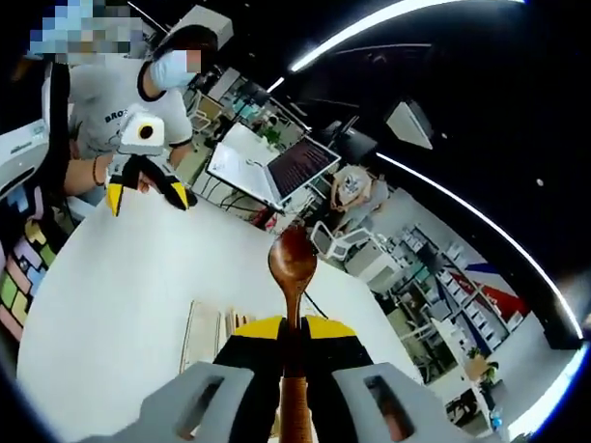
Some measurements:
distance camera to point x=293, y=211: 199.0 cm
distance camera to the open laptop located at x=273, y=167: 82.5 cm
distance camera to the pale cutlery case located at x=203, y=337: 26.1 cm
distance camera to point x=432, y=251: 307.7 cm
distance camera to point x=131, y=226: 30.9 cm
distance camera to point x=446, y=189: 311.6 cm
